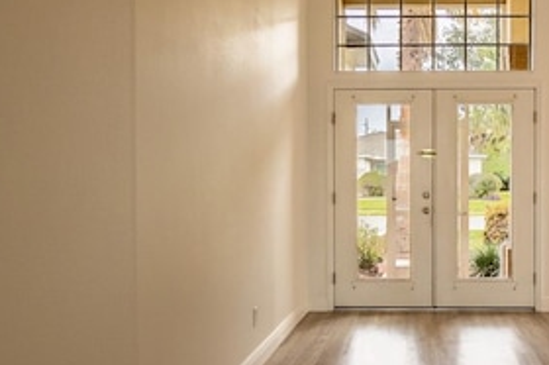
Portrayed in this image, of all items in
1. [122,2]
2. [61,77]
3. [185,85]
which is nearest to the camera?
[61,77]

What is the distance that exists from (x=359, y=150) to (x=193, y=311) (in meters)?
3.19

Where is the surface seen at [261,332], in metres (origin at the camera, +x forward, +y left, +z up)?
(4.27, 0.06, -1.04)

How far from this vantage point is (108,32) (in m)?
2.02

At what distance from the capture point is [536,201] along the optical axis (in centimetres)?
540

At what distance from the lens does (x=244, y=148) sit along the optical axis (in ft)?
12.8

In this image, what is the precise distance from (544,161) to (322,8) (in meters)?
2.59

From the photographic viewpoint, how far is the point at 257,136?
13.9 feet

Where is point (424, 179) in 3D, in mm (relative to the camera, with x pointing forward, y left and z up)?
(5645, -1449, 28)

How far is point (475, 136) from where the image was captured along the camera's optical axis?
5.57m

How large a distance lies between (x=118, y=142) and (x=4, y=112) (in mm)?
539

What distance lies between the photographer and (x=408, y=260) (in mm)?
5725

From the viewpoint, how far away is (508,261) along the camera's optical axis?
18.1 ft

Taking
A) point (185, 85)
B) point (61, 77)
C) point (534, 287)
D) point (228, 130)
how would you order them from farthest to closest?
1. point (534, 287)
2. point (228, 130)
3. point (185, 85)
4. point (61, 77)

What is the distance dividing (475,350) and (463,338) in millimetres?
340

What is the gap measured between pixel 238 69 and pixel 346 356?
2.11m

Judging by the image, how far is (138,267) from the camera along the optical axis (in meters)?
2.49

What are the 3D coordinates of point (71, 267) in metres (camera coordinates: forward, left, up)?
(1.81, 0.53, -0.23)

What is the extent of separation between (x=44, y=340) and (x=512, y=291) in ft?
15.7

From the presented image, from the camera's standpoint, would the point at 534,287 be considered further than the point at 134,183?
Yes

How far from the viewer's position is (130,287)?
2.16m

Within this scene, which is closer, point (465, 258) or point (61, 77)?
point (61, 77)

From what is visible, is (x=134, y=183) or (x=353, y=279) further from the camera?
(x=353, y=279)
